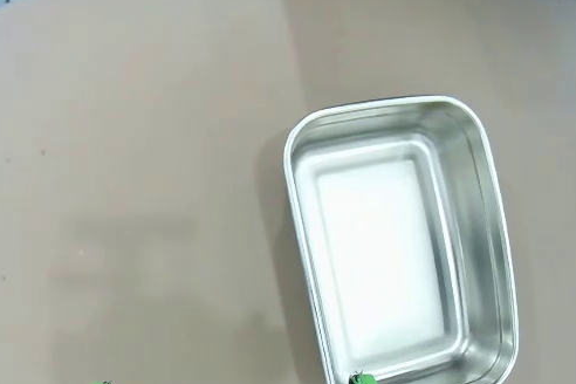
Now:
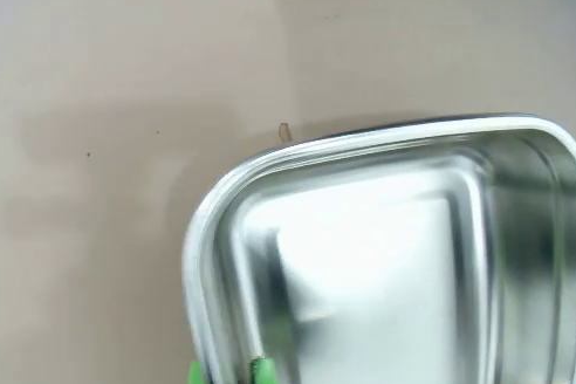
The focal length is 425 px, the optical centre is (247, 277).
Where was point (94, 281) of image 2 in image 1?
[202, 207]
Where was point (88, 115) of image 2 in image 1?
[203, 117]
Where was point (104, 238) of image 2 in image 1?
[210, 183]
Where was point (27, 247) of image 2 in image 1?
[162, 188]
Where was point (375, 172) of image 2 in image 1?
[357, 147]
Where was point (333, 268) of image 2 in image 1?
[337, 199]
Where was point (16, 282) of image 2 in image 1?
[152, 209]
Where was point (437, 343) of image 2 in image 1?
[406, 248]
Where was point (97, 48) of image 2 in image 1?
[208, 83]
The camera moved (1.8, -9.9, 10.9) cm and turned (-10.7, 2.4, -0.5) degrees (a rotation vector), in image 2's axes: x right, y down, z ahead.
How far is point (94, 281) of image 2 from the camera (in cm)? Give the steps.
In image 1: (202, 207)
Lens distortion: too large to triangulate
Depth by eye ≈ 15.6 cm
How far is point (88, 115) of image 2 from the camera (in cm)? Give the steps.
In image 1: (203, 117)
Lens distortion: too large to triangulate
Depth by eye ≈ 13.9 cm
